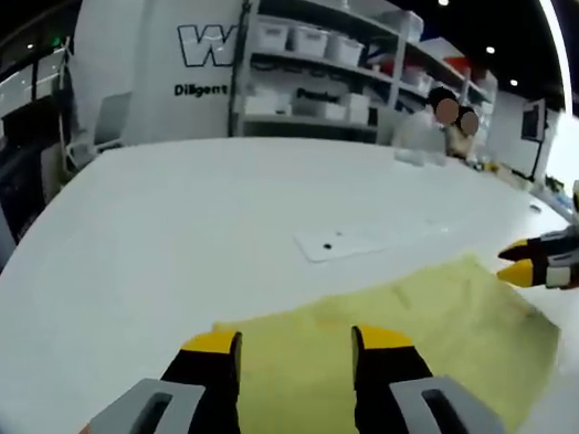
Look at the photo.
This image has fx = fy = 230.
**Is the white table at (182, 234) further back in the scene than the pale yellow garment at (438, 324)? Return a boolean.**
True

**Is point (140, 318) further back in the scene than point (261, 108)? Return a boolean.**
False

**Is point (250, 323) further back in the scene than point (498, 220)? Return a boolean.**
False

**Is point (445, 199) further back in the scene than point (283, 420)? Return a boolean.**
True

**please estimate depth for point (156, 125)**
1903 millimetres

